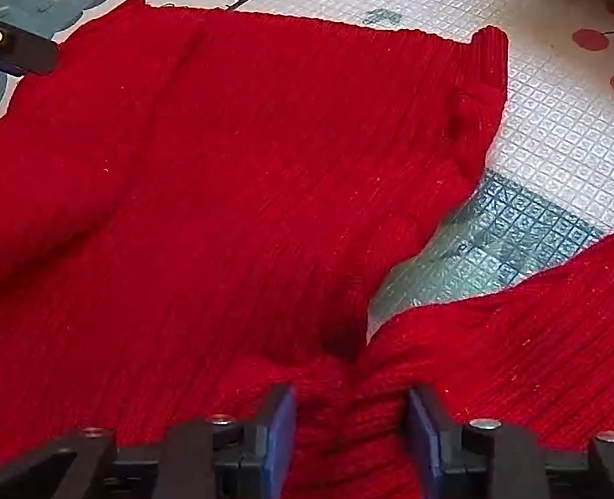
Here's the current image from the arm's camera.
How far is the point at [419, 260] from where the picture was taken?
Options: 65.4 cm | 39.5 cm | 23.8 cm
23.8 cm

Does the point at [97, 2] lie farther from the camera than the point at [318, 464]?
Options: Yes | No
Yes

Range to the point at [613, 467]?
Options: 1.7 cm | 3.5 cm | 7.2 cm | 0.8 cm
7.2 cm

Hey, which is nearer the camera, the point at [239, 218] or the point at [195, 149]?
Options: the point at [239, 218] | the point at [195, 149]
the point at [239, 218]

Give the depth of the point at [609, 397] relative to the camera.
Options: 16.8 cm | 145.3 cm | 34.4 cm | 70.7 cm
16.8 cm

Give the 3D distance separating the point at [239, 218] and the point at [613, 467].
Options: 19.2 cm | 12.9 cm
19.2 cm

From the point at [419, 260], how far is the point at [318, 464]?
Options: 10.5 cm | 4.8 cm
10.5 cm

